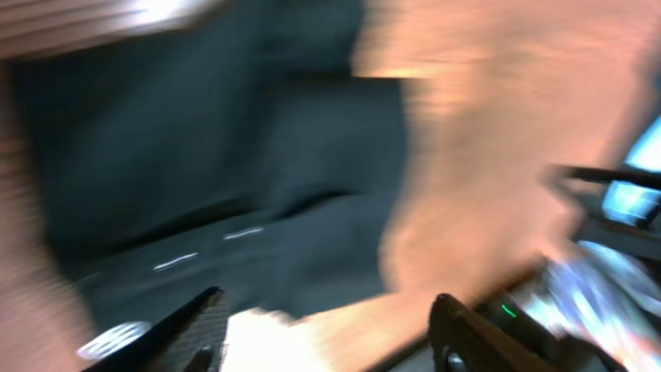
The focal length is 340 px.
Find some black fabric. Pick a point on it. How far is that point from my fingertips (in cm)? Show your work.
Where the fingertips would meet: pixel (328, 305), depth ≈ 9.5 cm
Black fabric: pixel (212, 133), depth ≈ 20.2 cm
Forward = object depth - fingertip depth = 20.2 - 9.5 = 10.7 cm
Right of the fingertips ≈ -7.1 cm
Down from the fingertips ≈ -6.6 cm
Total distance = √(forward² + right² + down²) = √(10.7² + (-7.1)² + (-6.6)²) = 14.4 cm
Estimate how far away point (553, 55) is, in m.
0.346
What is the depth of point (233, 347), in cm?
29.0
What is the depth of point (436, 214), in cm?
36.1
